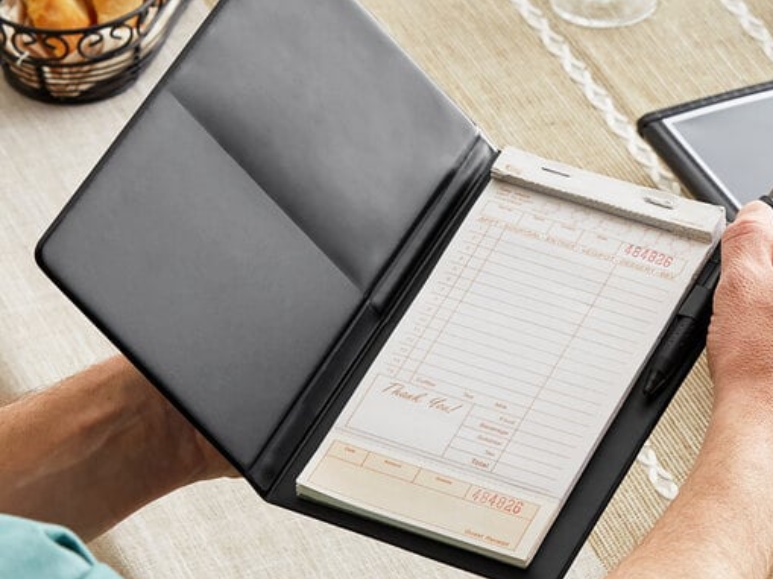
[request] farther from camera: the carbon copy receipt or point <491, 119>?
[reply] Comparing the carbon copy receipt with point <491, 119>, the object at greater depth is point <491, 119>.
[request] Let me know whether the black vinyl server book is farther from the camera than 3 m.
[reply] nope
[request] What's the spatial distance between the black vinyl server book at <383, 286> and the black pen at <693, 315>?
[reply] A string stretched from the black vinyl server book at <383, 286> to the black pen at <693, 315> would measure 0.13 m.
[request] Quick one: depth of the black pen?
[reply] Looking through the camera, the black pen is about 1.01 m away.
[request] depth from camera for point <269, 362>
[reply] From where the picture was taken, point <269, 362> is about 0.98 m away.
